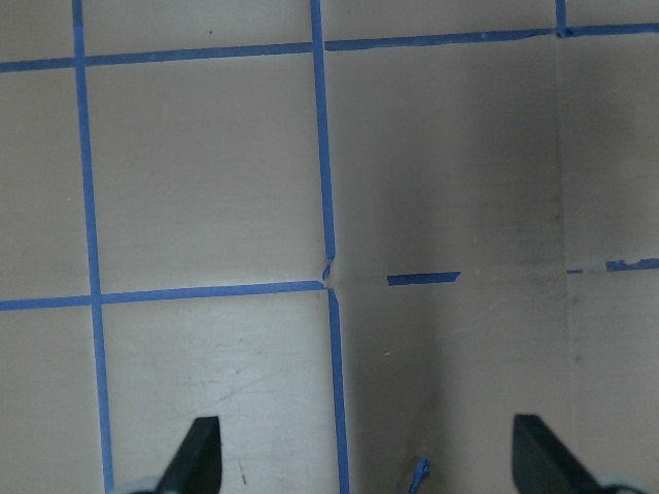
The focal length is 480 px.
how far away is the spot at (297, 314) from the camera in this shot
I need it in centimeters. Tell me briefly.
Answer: Seen from the camera, the spot at (297, 314) lies at a depth of 48.8 cm.
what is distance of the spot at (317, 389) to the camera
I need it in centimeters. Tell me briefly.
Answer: From the lens, the spot at (317, 389) is about 49.0 cm away.
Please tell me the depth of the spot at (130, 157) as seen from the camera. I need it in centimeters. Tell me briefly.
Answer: The spot at (130, 157) lies at roughly 48.5 cm from the camera.
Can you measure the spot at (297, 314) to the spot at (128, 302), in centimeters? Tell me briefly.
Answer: Going straight from the spot at (297, 314) to the spot at (128, 302) covers 17.3 cm.
